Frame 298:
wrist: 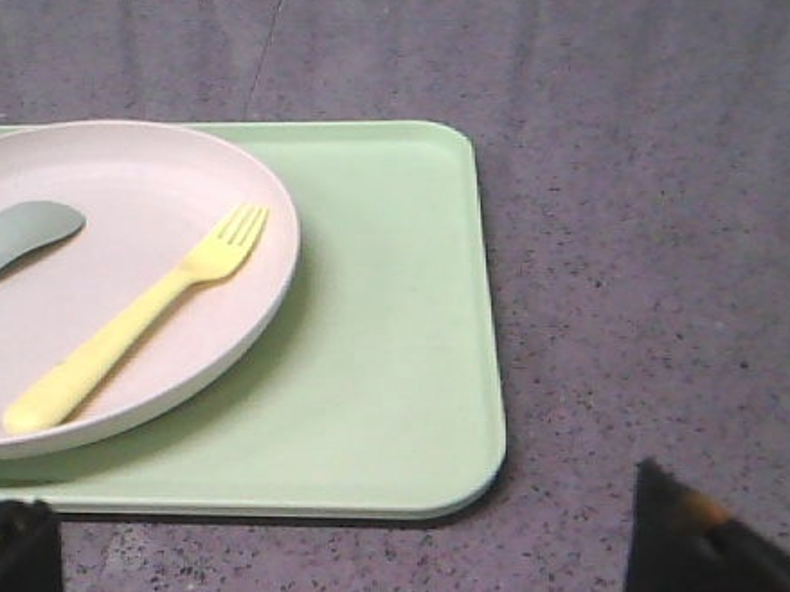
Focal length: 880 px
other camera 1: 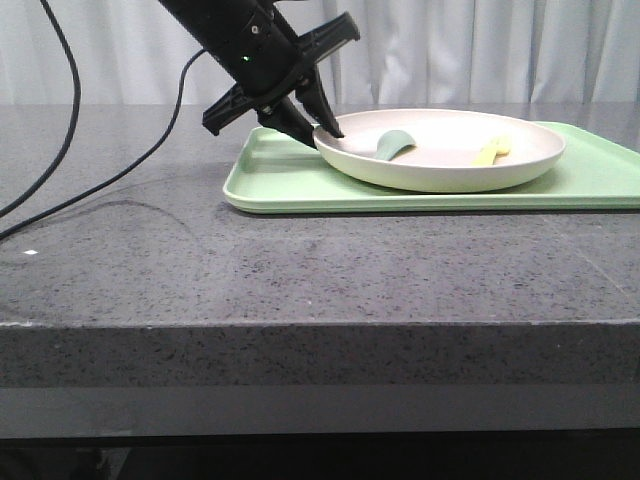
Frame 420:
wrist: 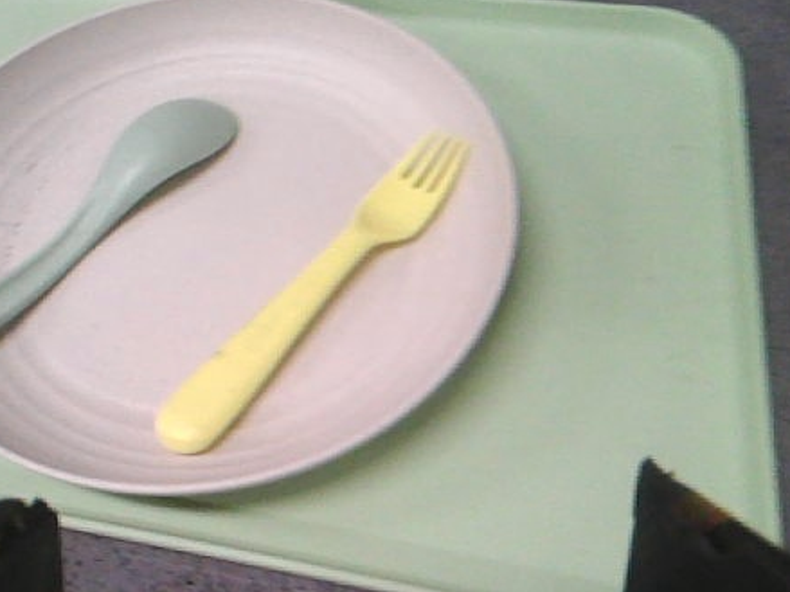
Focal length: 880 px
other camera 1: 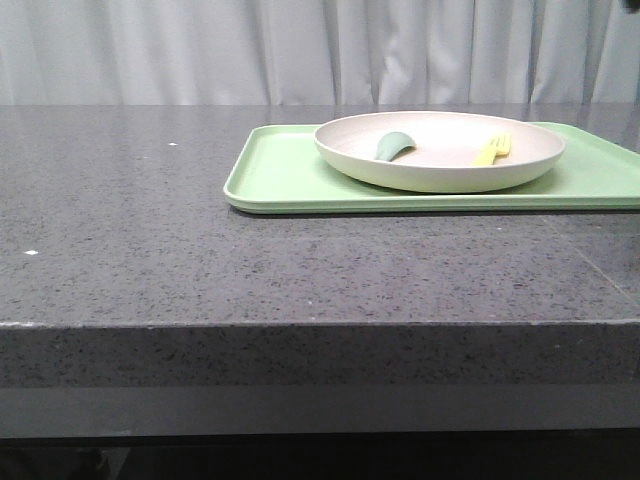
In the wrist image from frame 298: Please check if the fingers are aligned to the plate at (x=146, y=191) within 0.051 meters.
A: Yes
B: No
B
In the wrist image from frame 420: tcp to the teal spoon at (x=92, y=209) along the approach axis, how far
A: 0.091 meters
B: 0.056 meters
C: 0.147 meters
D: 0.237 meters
D
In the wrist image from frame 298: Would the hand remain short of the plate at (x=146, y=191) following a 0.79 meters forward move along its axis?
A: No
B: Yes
A
